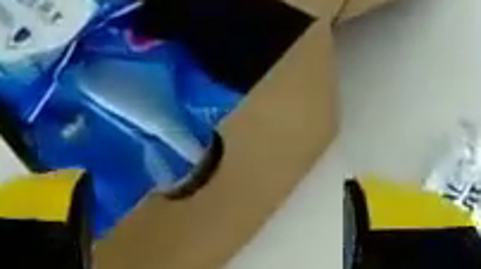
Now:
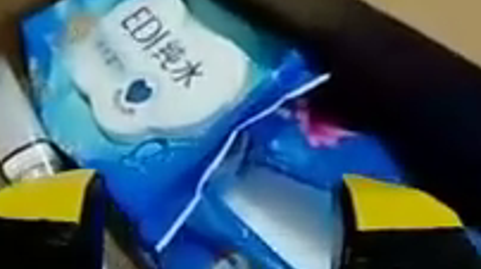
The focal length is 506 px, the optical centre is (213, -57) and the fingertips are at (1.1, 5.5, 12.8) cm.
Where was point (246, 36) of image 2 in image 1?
out of view
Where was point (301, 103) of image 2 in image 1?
[125, 23]
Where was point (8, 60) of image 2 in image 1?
out of view
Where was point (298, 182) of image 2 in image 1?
[118, 66]
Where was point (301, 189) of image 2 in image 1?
[119, 70]
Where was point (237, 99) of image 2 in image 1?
[85, 28]
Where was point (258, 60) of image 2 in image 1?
[100, 2]
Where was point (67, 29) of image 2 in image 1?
out of view
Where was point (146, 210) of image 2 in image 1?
[21, 100]
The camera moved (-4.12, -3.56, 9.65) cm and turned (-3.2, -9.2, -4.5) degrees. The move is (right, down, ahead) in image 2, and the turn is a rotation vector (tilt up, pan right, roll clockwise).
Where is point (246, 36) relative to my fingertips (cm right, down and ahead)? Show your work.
Match in image 1: out of view, so can't triangulate
Depth by eye ≈ 23.3 cm
Right of the camera = (x - centre x) · depth / focal length = (246 - 213) · 23.3 / 506 = 1.5 cm
Down from the camera = (y - centre y) · depth / focal length = (36 - (-57)) · 23.3 / 506 = 4.3 cm
From the fingertips = (right, down, depth) - fingertips = (1.5, 4.3, 23.3) - (1.1, 5.5, 12.8) = (0.4, -1.2, 10.5) cm
If I closed now, would that point be between the fingertips? no
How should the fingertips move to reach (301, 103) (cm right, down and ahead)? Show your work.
Match in image 1: (125, 23)
Lens distortion: small
Without the rotation = (125, 23) rotated by (3.2, 9.2, 4.5) degrees = (203, -11)
Parallax in y = -11 - 103 = -114 px
Pixels from centre = -11 - (-57) = 46 px
Depth = (focal length · move down - pixels from centre · move ahead) / parallax = (506 · (-3.56) - 46 · 9.65) / (-114) = (-1801.36 - 443.9) / (-114) = -2245.26 / (-114) = 19.7 cm
Right of the camera ≈ 3.6 cm
Down from the camera ≈ 6.5 cm
From the fingertips = (right, down, depth) - fingertips = (3.6, 6.5, 19.7) - (1.1, 5.5, 12.8) = (2.5, 1.0, 6.9) cm
If I closed now, would that point be between the fingertips? no
